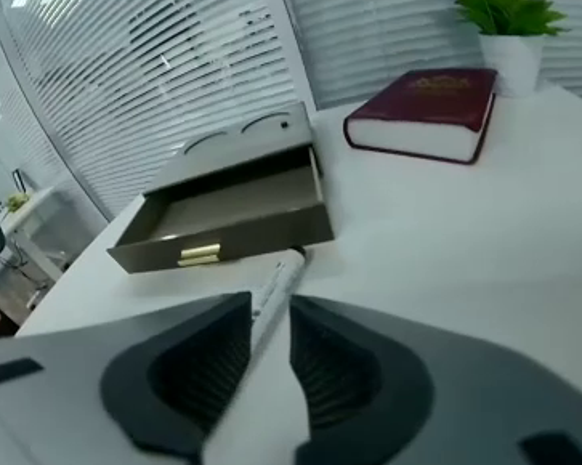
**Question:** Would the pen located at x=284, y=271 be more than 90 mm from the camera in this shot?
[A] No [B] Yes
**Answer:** B

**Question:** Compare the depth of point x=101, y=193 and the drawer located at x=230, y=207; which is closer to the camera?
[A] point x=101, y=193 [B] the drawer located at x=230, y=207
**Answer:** B

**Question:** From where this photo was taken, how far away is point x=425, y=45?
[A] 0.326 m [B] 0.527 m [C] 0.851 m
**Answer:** A

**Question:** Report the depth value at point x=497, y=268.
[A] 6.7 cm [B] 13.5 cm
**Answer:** B

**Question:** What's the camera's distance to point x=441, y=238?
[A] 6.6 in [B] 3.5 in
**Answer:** A

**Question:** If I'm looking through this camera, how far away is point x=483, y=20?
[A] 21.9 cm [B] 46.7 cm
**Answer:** A

